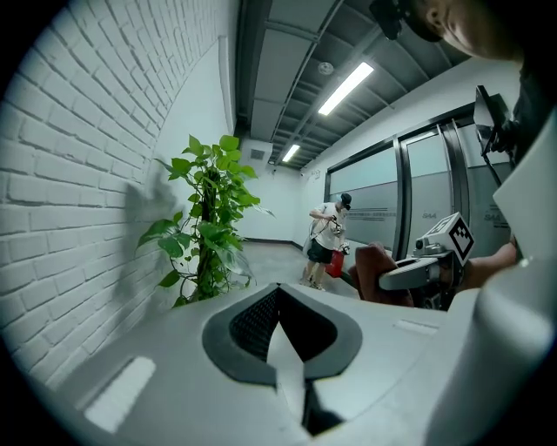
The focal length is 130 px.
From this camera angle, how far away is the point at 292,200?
15.720 ft

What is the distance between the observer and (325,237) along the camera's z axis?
1.826m

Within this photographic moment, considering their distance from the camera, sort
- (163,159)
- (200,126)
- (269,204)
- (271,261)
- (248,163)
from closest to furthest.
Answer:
1. (163,159)
2. (200,126)
3. (271,261)
4. (248,163)
5. (269,204)

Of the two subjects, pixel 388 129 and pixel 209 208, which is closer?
pixel 209 208

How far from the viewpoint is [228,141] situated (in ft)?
2.166

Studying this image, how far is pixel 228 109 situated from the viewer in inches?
59.36

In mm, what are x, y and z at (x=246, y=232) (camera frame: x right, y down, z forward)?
(-1056, 417, 4255)

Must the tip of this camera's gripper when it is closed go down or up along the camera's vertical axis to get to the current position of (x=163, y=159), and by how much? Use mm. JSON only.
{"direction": "up", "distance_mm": 407}

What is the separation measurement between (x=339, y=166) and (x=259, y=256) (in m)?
2.934

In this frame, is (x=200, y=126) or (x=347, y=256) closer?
(x=200, y=126)

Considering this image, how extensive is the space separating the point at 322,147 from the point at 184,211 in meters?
3.800

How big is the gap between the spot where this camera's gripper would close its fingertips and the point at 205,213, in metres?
0.767

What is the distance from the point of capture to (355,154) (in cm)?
232.3

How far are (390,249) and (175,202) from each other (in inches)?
102.06

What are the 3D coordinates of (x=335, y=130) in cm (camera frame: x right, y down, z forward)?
(134.5, -211.8, 261.8)

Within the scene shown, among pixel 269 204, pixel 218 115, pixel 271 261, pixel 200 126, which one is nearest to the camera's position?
pixel 200 126

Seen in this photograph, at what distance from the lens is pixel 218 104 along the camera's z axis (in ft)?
4.004

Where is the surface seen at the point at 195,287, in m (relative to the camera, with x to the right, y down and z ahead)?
(-0.983, 0.798, 1.299)

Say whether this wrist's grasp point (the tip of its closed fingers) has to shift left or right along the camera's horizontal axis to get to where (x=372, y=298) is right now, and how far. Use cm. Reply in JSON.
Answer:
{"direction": "right", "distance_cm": 13.4}

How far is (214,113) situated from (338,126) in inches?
103.63

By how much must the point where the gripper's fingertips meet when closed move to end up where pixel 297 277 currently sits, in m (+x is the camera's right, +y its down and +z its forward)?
(0.345, 1.052, 2.259)

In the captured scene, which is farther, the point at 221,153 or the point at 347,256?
the point at 347,256

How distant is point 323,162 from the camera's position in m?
3.546

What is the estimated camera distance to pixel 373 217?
195.2 cm

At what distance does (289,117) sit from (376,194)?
2.358 meters

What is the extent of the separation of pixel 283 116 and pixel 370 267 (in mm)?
3224

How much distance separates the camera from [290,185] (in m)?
4.796
